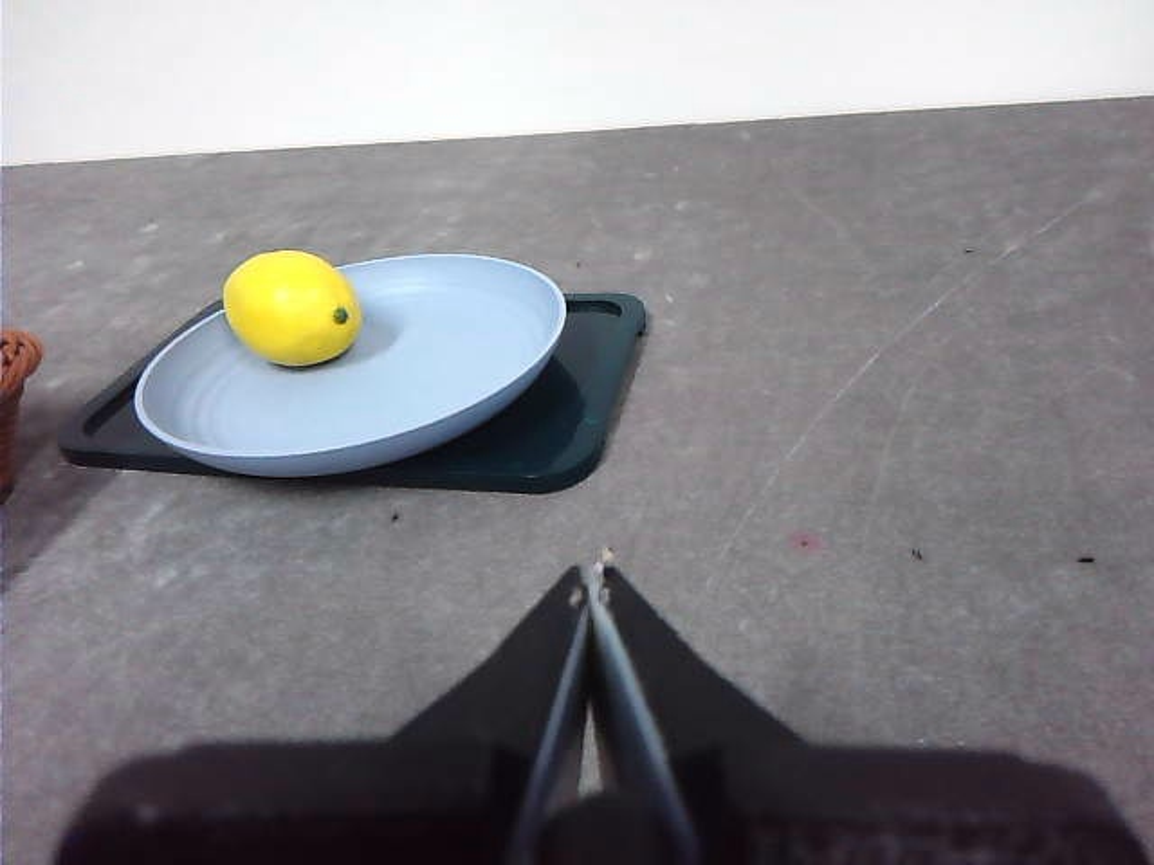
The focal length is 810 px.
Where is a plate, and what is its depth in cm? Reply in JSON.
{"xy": [462, 328], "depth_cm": 42.6}
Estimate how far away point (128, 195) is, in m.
0.726
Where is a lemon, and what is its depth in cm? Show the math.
Position in the image: (291, 305)
Edge pixels: (224, 308), (359, 308)
Apparent span = 359 - 224 = 135 px
Physical span ≈ 6.4 cm
Distance = focal length * physical span / apparent span = 810 * 6.4 / 135 = 38.4 cm
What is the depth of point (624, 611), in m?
0.111
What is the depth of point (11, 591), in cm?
31.6
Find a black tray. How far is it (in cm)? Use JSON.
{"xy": [543, 442], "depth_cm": 34.5}
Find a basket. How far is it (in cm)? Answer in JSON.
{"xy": [22, 350], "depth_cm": 34.5}
